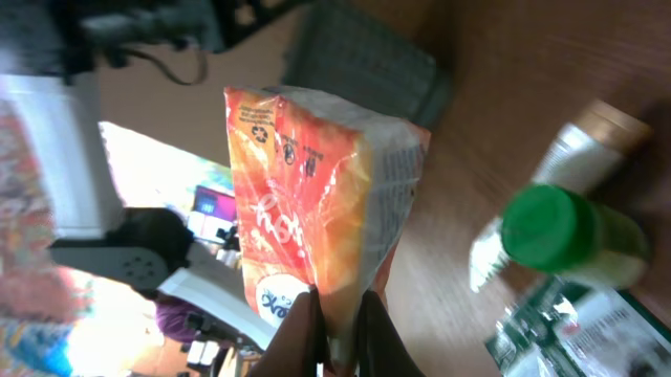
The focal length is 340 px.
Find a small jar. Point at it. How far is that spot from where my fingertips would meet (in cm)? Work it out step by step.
Where the fingertips would meet: pixel (331, 312), depth ≈ 9.5 cm
Small jar: pixel (569, 239), depth ≈ 23.5 cm
Forward = object depth - fingertip depth = 23.5 - 9.5 = 14.0 cm
Right of the fingertips ≈ 16.6 cm
Down from the fingertips ≈ 0.1 cm
Straight-line distance = √(forward² + right² + down²) = √(14.0² + 16.6² + 0.1²) = 21.7 cm
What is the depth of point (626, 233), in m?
0.25
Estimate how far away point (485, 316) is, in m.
0.38
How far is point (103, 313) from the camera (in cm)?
279.9
